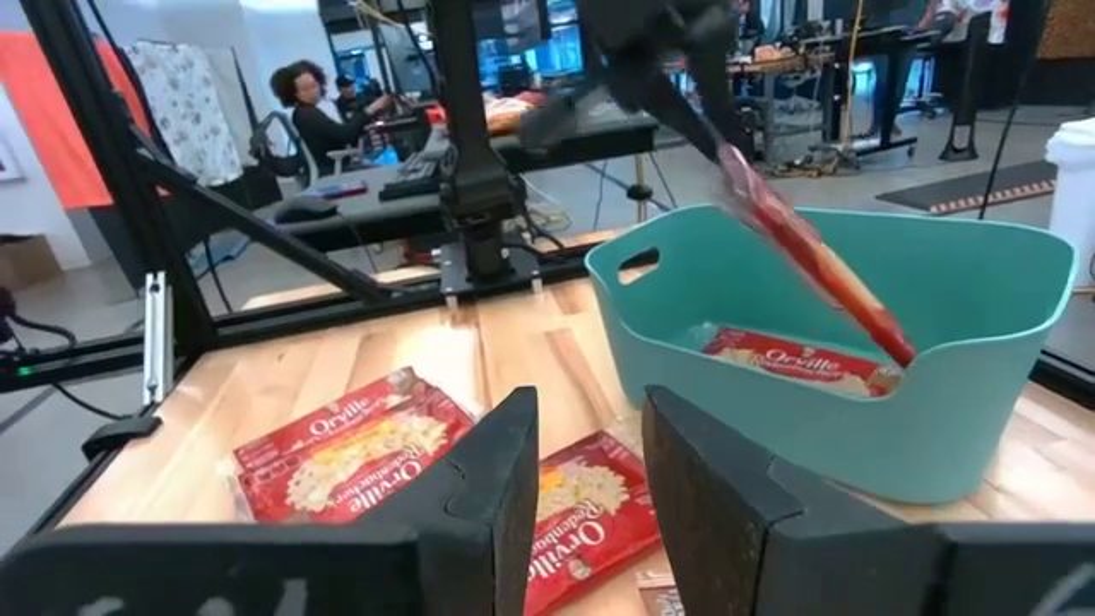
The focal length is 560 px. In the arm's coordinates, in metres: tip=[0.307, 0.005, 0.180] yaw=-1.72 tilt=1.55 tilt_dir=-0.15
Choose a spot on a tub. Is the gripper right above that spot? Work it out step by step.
Tub: pixel (958, 426)
Spot straight below the gripper: below the image
Error right in the image ≈ 0.181 m
Error up in the image ≈ 0.136 m
Image right, in the arm's axes = (cos(yaw), sin(yaw)) = (cos(-1.72), sin(-1.72)) = (-0.149, -0.989)
Image up, in the arm's axes = (-sin(yaw), cos(yaw)) = (0.989, -0.149)
Move = error right * image right + error up * image up = 0.181 * (-0.149, -0.989) + 0.136 * (0.989, -0.149) = (0.108, -0.199) m
New position = tip + move = (0.307, 0.005) + (0.108, -0.199) = (0.415, -0.194) m
Distance to move = sqrt(0.108^2 + (-0.199)^2) = 0.226 m
Lined up (within 0.02 m)? 0.226 >= 0.02, so no
